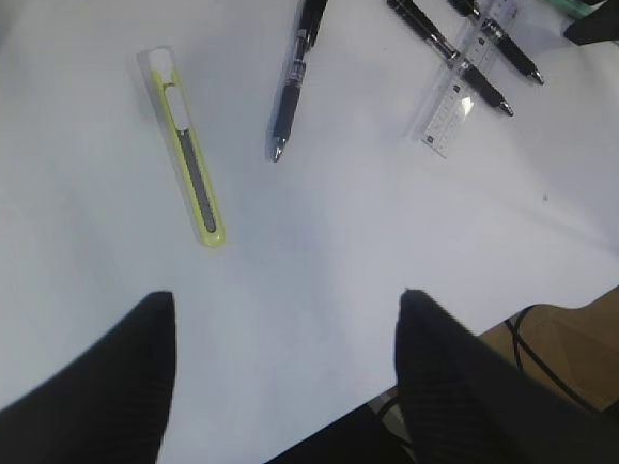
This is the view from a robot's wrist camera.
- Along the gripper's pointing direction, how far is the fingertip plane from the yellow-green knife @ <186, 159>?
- approx. 21.3 cm
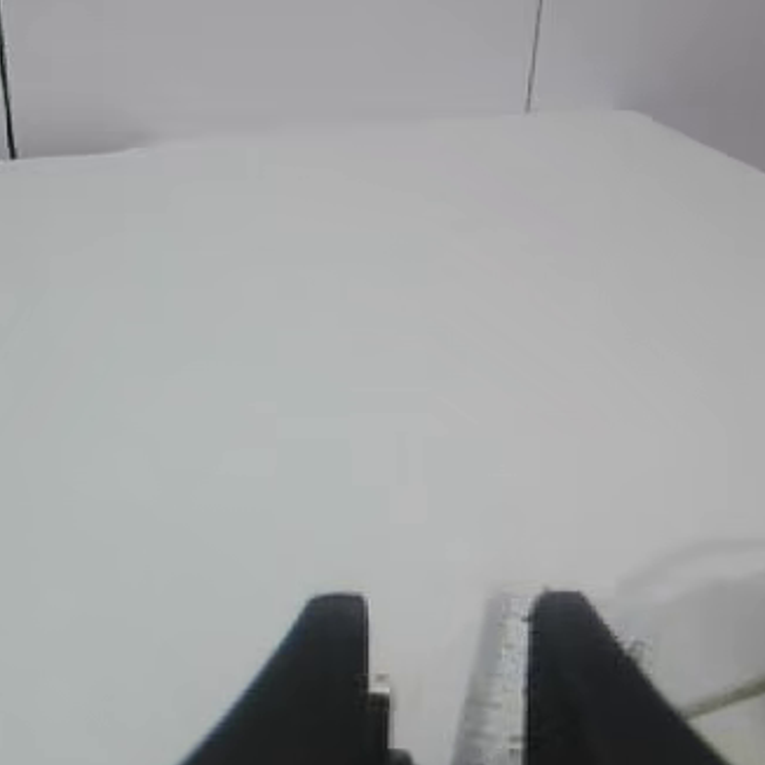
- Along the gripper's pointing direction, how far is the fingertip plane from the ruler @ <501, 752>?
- approx. 5.3 cm
